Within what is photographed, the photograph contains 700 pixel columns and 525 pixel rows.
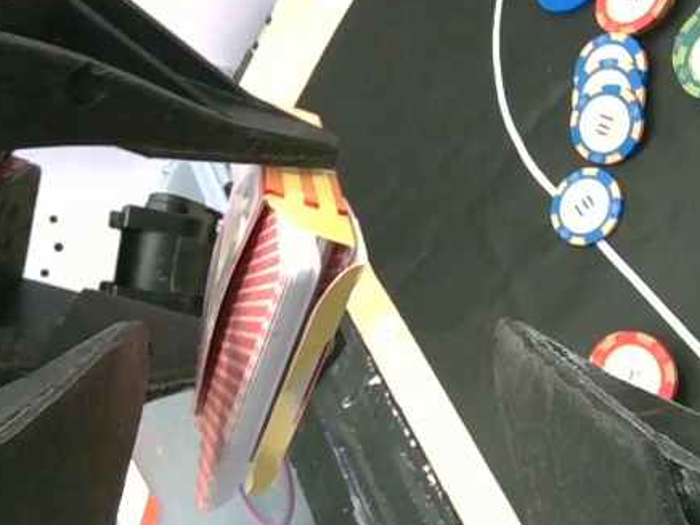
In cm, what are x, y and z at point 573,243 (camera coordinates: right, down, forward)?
(11.4, -1.0, 36.1)

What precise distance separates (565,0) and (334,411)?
0.986 feet

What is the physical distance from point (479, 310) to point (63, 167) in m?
0.536

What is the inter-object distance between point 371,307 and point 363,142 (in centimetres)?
12.5

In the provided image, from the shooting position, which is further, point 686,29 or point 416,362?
point 416,362

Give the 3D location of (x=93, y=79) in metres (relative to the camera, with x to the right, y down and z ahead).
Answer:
(-0.050, -0.035, 0.132)

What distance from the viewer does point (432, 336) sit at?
435 mm

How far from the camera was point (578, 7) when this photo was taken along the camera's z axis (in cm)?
38.1

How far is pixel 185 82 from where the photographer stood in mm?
174

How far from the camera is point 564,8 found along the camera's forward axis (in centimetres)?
38.5

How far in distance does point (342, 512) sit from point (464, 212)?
0.703 ft

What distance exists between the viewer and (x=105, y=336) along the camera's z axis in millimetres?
125

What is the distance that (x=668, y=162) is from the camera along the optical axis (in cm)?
33.1

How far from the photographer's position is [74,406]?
0.102m

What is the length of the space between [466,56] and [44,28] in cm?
33.5

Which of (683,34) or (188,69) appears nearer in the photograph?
(188,69)

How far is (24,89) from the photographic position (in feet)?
0.390

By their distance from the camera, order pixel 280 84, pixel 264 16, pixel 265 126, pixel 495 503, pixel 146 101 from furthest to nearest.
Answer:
pixel 264 16 > pixel 280 84 > pixel 495 503 > pixel 265 126 > pixel 146 101

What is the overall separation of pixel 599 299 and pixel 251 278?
0.240m

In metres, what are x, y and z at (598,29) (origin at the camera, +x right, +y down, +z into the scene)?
(0.131, -0.123, 0.371)

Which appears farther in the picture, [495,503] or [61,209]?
[61,209]

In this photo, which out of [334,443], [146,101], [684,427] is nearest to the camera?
[684,427]

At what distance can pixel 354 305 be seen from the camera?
0.497 meters
